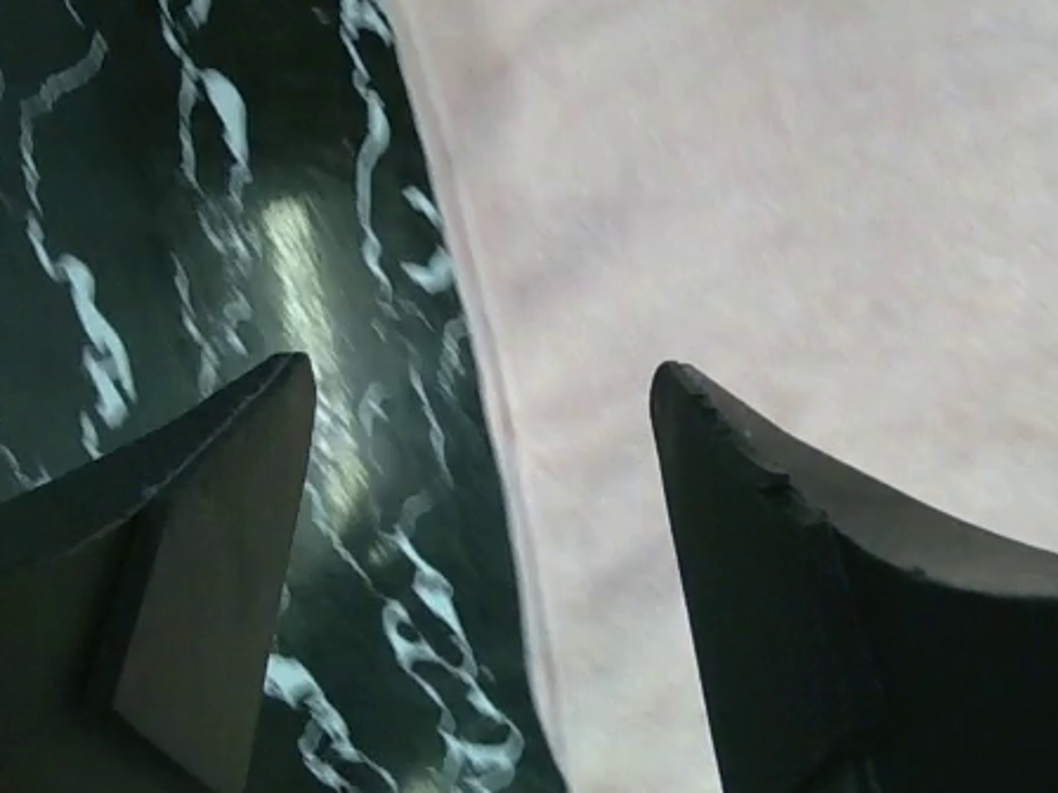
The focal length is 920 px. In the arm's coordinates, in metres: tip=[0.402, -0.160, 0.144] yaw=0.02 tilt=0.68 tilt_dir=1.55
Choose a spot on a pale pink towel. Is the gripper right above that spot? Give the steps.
Pale pink towel: pixel (825, 67)
Going straight down, the gripper lands at: (474, 249)
Gap right in the image ≈ 0.101 m
Gap up in the image ≈ 0.055 m
Image right, in the arm's axes = (cos(yaw), sin(yaw)) = (cos(0.02), sin(0.02)) = (1.000, 0.020)
Image up, in the arm's axes = (-sin(yaw), cos(yaw)) = (-0.020, 1.000)
Move = gap right × image right + gap up × image up = 0.101 × (1.000, 0.020) + 0.055 × (-0.020, 1.000) = (0.100, 0.057) m
Target = tip + move = (0.402, -0.160) + (0.100, 0.057) = (0.502, -0.103) m
Distance to move = √(0.100² + 0.057²) = 0.115 m
Lined up (within 0.02 m)? 0.115 ≥ 0.02, so no
